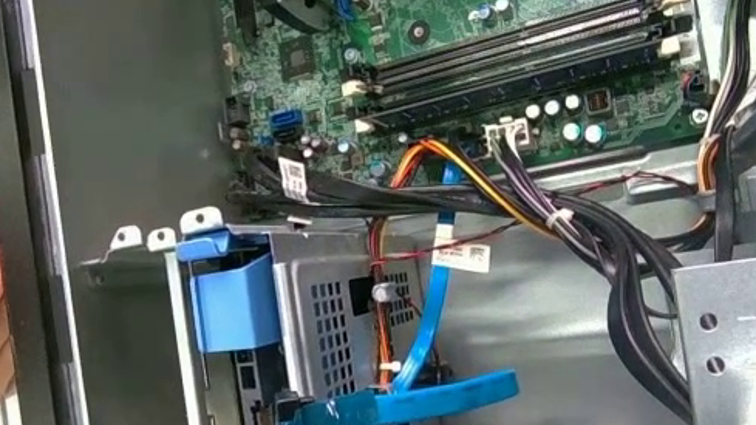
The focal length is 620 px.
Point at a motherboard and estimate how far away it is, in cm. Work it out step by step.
Pixel: (473, 16)
Endpoints: (224, 33), (694, 33)
Apparent size = 694 − 224 = 470 px
Real size ≈ 25.0 cm
Distance from the camera = focal length × real size ÷ apparent size = 620 × 25.0 ÷ 470 = 33.0 cm
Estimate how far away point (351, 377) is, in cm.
24.3
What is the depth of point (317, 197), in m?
0.272
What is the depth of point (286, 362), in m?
0.210
